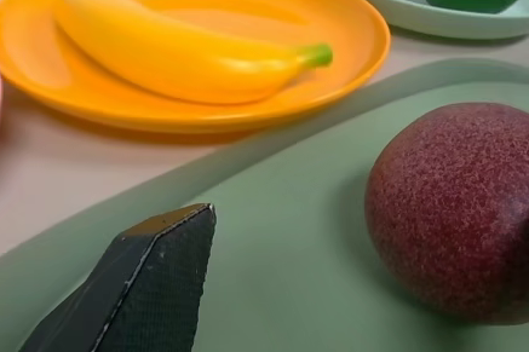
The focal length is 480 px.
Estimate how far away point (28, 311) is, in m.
0.131
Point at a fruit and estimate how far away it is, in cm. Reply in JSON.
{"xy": [481, 207], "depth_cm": 11.3}
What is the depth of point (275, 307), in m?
0.139
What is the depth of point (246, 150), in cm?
20.0
